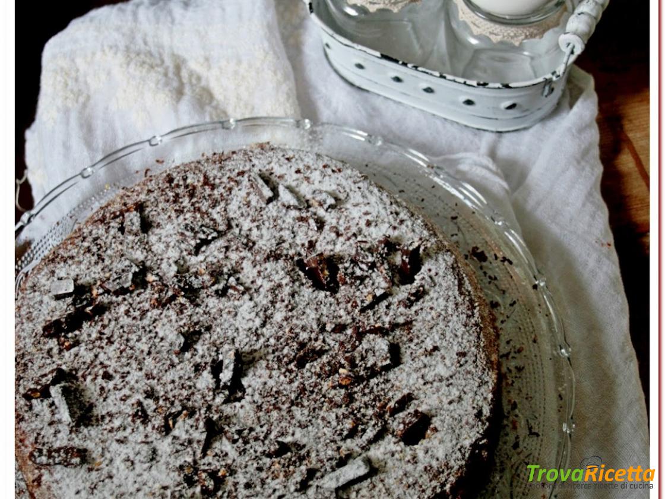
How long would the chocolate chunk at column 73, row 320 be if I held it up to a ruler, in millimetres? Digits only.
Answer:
31
